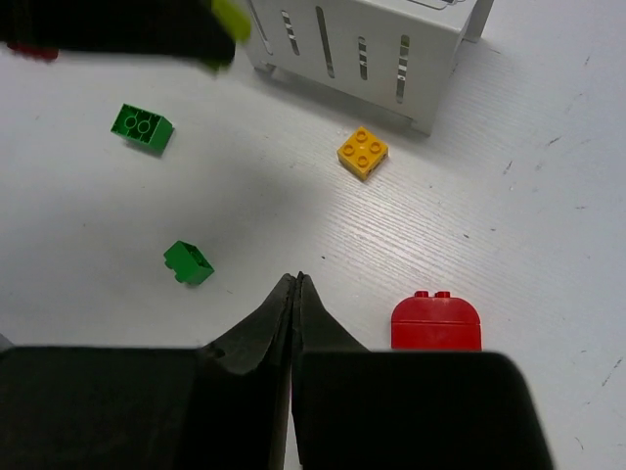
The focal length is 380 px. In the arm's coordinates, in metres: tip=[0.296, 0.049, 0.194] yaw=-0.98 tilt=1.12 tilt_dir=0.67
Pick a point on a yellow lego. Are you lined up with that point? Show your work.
Yellow lego: pixel (364, 152)
Where the gripper would land if lowered straight down: (340, 308)
Offset right in the picture ≈ 0.024 m
Offset up in the picture ≈ 0.129 m
Picture right, in the arm's axes = (cos(yaw), sin(yaw)) = (cos(-0.98), sin(-0.98)) = (0.557, -0.830)
Picture up, in the arm's axes = (-sin(yaw), cos(yaw)) = (0.830, 0.557)
Move = offset right * picture right + offset up * picture up = 0.024 * (0.557, -0.830) + 0.129 * (0.830, 0.557) = (0.120, 0.052) m
Target = tip + move = (0.296, 0.049) + (0.120, 0.052) = (0.416, 0.101) m
Length of the move = sqrt(0.120^2 + 0.052^2) = 0.131 m
Lined up (within 0.02 m)? 0.131 >= 0.02, so no
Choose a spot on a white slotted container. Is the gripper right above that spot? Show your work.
White slotted container: pixel (385, 53)
Where the gripper would land if lowered straight down: (340, 308)
Offset right in the picture ≈ 0.043 m
Offset up in the picture ≈ 0.168 m
Picture right, in the arm's axes = (cos(yaw), sin(yaw)) = (cos(-0.98), sin(-0.98)) = (0.557, -0.830)
Picture up, in the arm's axes = (-sin(yaw), cos(yaw)) = (0.830, 0.557)
Move = offset right * picture right + offset up * picture up = 0.043 * (0.557, -0.830) + 0.168 * (0.830, 0.557) = (0.163, 0.058) m
Target = tip + move = (0.296, 0.049) + (0.163, 0.058) = (0.459, 0.107) m
Length of the move = sqrt(0.163^2 + 0.058^2) = 0.173 m
Lined up (within 0.02 m)? 0.173 >= 0.02, so no
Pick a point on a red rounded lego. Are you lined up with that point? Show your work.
Red rounded lego: pixel (440, 322)
Where the gripper would land if lowered straight down: (340, 308)
Offset right in the picture ≈ 0.076 m
Offset up in the picture ≈ -0.012 m
Picture right, in the arm's axes = (cos(yaw), sin(yaw)) = (cos(-0.98), sin(-0.98)) = (0.557, -0.830)
Picture up, in the arm's axes = (-sin(yaw), cos(yaw)) = (0.830, 0.557)
Move = offset right * picture right + offset up * picture up = 0.076 * (0.557, -0.830) + (-0.012) * (0.830, 0.557) = (0.032, -0.070) m
Target = tip + move = (0.296, 0.049) + (0.032, -0.070) = (0.328, -0.021) m
Length of the move = sqrt(0.032^2 + (-0.070)^2) = 0.077 m
Lined up (within 0.02 m)? 0.077 >= 0.02, so no
